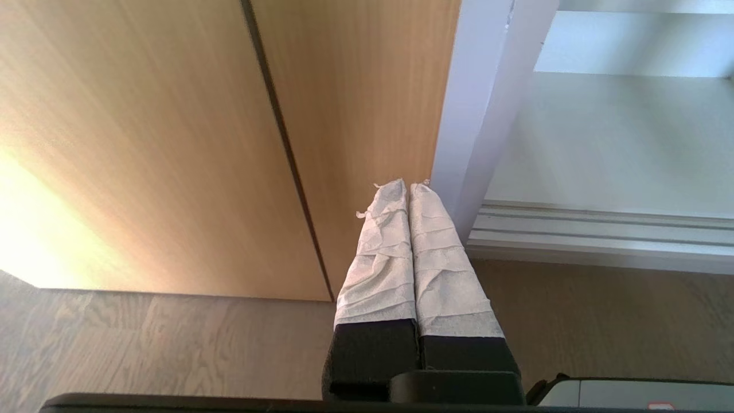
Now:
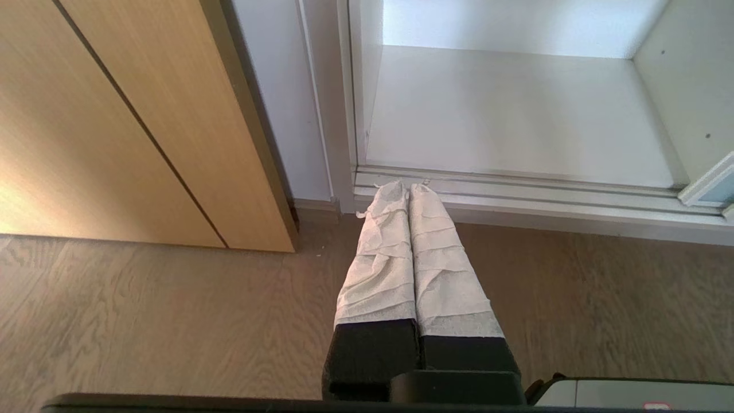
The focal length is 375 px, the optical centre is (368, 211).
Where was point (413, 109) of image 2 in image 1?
[508, 139]
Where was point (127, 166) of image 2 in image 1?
[260, 232]
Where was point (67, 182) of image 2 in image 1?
[181, 246]
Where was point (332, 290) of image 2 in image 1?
hidden
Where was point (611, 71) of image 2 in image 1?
[709, 93]
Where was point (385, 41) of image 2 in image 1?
hidden
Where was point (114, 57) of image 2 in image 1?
[305, 130]
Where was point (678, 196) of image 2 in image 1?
out of view
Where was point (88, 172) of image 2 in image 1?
[211, 238]
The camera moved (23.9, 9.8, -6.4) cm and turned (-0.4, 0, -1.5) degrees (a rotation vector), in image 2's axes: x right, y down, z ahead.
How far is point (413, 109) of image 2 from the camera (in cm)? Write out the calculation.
Same point in image 1: (508, 139)
Lens distortion: small
Without the rotation = (508, 139) rotated by (0.4, 0, 1.5) degrees = (510, 140)
Parallax in x = 510 - 413 = 97 px
Pixels from centre = 510 - 368 = 142 px
Depth = (focal length × move right - pixels from centre × move ahead) / parallax = (375 × 23.9 - 142 × (-6.4)) / 97 = (8962.5 - (-908.8)) / 97 = 9871.3 / 97 = 101.8 cm
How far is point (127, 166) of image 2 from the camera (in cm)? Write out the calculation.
Same point in image 1: (260, 232)
Lens distortion: small
Without the rotation = (260, 232) rotated by (0.4, 0, 1.5) degrees = (260, 227)
Parallax in x = 260 - 127 = 133 px
Pixels from centre = 260 - 368 = -108 px
Depth = (focal length × move right - pixels from centre × move ahead) / parallax = (375 × 23.9 - (-108) × (-6.4)) / 133 = (8962.5 - 691.2) / 133 = 8271.3 / 133 = 62.2 cm
